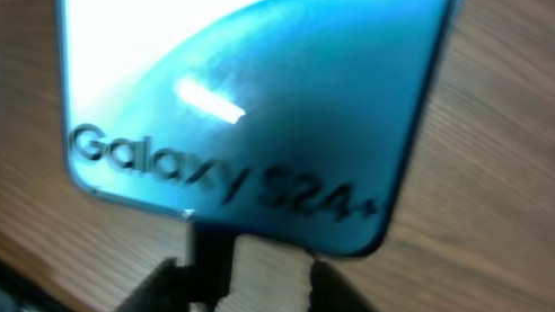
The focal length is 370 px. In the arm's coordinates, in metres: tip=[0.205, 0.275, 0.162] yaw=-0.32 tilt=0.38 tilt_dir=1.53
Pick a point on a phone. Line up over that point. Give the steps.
Phone: at (249, 51)
Spot straight below the gripper: (282, 179)
Gap right in the image ≈ 0.001 m
Gap up in the image ≈ 0.054 m
Image right, in the arm's axes = (cos(yaw), sin(yaw)) = (cos(-0.32), sin(-0.32)) = (0.949, -0.315)
Image up, in the arm's axes = (-sin(yaw), cos(yaw)) = (0.315, 0.949)
Move = gap right · image right + gap up · image up = 0.001 · (0.949, -0.315) + 0.054 · (0.315, 0.949) = (0.018, 0.051) m
New position = tip + move = (0.205, 0.275) + (0.018, 0.051) = (0.223, 0.326) m
Length of the move = √(0.018² + 0.051²) = 0.054 m
Lined up before the move (within 0.02 m)? 0.054 ≥ 0.02, so no
